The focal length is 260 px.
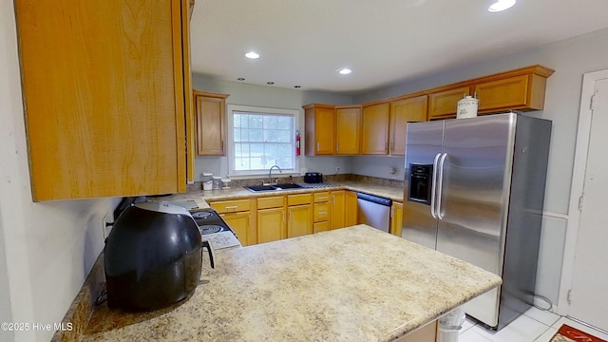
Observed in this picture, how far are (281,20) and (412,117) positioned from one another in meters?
2.01

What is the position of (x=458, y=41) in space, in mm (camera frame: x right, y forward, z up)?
(1291, 2160, 1085)

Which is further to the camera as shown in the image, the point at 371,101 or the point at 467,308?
the point at 371,101

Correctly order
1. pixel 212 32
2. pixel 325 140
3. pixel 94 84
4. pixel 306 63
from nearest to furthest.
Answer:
1. pixel 94 84
2. pixel 212 32
3. pixel 306 63
4. pixel 325 140

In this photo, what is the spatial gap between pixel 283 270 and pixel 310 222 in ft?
8.14

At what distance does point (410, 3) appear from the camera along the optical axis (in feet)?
5.24

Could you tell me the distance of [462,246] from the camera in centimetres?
221

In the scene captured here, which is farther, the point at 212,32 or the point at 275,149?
the point at 275,149

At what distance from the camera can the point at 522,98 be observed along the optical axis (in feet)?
7.11

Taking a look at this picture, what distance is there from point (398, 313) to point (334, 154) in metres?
3.30

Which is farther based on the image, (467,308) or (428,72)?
(428,72)

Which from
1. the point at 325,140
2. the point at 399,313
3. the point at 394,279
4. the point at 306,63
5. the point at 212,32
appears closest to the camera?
the point at 399,313

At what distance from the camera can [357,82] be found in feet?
11.5

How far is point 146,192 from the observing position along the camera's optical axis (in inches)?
25.9

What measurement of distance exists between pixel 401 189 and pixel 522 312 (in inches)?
66.9

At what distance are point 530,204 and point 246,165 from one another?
10.5 feet

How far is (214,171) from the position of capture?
11.6ft

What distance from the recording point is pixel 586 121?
6.79ft

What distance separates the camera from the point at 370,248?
1343mm

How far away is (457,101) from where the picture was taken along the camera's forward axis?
8.68 feet

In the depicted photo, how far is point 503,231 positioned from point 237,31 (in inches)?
100

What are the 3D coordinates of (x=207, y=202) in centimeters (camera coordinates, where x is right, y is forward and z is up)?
(-106, 284, -35)

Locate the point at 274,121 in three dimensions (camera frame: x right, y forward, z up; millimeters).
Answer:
(-455, 3930, 759)
